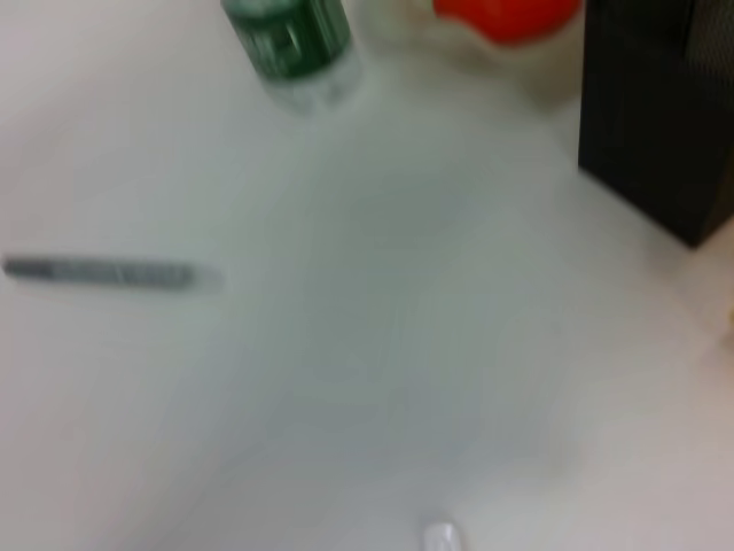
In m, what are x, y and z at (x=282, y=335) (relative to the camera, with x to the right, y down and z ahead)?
(-0.047, 0.030, 0.351)

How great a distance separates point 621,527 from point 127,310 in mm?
267

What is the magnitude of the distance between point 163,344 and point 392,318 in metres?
0.123

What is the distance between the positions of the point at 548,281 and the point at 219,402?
0.170m

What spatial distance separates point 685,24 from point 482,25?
107mm

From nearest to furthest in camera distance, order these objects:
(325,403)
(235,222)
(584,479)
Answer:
(584,479) → (325,403) → (235,222)

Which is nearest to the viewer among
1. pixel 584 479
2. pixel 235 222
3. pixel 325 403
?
pixel 584 479

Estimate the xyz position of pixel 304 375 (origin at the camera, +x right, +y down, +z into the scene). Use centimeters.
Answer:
(-3.4, 4.8, 33.7)

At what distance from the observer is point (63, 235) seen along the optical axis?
419mm

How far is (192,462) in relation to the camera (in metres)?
0.330

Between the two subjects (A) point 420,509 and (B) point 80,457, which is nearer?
(A) point 420,509

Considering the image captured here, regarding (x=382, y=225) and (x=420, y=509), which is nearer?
(x=420, y=509)

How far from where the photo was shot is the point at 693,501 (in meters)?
0.274

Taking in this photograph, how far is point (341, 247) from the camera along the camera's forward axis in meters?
0.370

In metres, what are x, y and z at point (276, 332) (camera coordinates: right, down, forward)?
(-0.050, 0.028, 0.353)

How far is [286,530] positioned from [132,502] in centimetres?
7.8

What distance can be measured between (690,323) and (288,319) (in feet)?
0.619

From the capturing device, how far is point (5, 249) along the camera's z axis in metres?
0.425

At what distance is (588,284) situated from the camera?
0.327m

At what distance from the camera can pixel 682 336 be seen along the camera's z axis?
305 millimetres

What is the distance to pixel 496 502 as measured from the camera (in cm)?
29.0

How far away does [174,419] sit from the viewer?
342 mm
